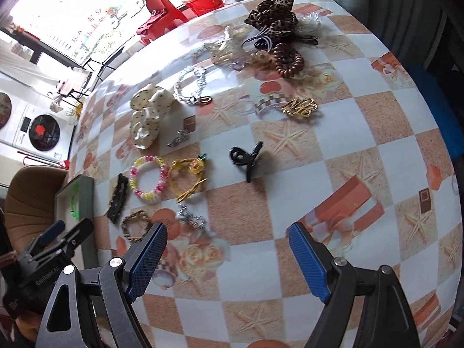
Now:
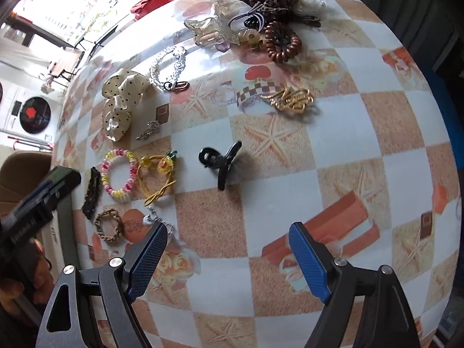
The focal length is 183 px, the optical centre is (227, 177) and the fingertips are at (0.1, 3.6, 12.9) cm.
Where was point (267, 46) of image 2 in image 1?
[276, 64]
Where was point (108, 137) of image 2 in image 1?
[135, 146]
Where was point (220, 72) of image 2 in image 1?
[239, 88]
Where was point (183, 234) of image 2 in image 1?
[214, 225]
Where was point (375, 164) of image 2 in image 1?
[372, 152]
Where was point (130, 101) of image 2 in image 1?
[161, 112]
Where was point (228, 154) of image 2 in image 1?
[253, 152]
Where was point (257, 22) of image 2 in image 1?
[265, 43]
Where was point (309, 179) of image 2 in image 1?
[319, 169]
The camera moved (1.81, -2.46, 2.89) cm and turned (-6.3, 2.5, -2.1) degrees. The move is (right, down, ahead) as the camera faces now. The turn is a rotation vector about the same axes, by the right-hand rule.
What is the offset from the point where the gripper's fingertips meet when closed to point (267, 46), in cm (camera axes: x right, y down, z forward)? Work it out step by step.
Same point in image 1: (276, 64)
Lens distortion: too large to triangulate
Depth ≈ 15.2 cm
Right of the camera ≈ 4.2 cm
Down from the camera ≈ -13.7 cm
From the fingertips = (right, down, depth) - fingertips = (4.2, -13.7, 15.2) - (0.1, 3.6, 12.9) = (4.1, -17.3, 2.3) cm
Between the fingers? no
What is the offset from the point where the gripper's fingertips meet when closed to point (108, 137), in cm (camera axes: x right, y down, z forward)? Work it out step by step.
Same point in image 1: (135, 146)
Lens distortion: too large to triangulate
Depth ≈ 21.7 cm
Right of the camera ≈ -17.1 cm
Down from the camera ≈ -5.7 cm
From the fingertips = (right, down, depth) - fingertips = (-17.1, -5.7, 21.7) - (0.1, 3.6, 12.9) = (-17.2, -9.3, 8.8) cm
Between the fingers? no
